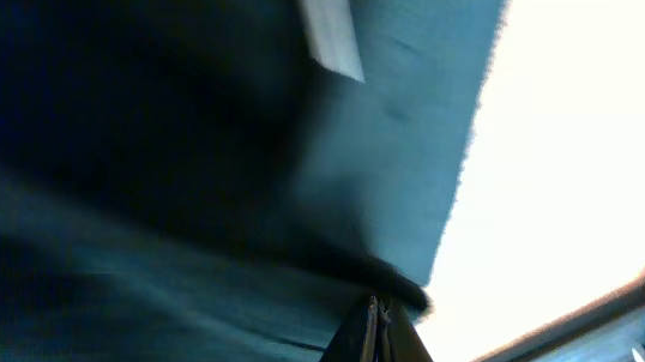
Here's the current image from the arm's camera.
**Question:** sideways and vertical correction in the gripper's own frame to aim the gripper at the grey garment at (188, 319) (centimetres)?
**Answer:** left 7.7, down 4.9

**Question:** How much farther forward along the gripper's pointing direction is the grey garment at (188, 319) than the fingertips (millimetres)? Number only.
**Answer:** 45

